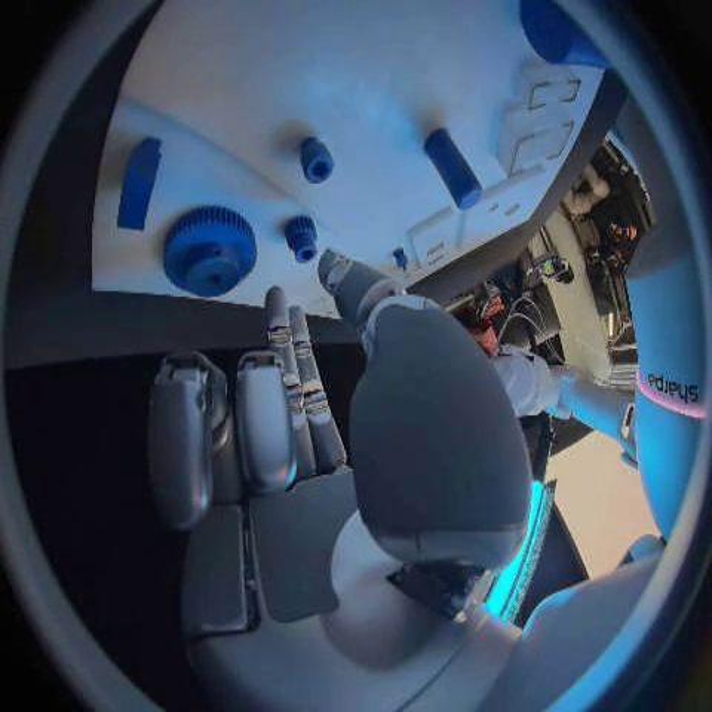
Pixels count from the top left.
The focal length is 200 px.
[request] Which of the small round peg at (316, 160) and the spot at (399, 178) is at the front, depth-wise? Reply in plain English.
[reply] The small round peg at (316, 160), by the look of it.
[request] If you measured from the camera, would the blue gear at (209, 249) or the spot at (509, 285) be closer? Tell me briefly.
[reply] Looks like the blue gear at (209, 249).
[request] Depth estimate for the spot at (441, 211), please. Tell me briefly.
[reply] 171 millimetres or so.
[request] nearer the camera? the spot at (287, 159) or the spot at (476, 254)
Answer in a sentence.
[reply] The spot at (287, 159) is closest.
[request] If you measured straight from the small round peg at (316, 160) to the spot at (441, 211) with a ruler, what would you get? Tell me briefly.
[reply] Around 157 millimetres, point to point.
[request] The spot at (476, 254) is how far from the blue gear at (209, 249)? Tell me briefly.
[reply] Somewhere around 418 millimetres.
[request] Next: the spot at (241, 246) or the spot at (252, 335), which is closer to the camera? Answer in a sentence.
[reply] The spot at (241, 246) is closest.
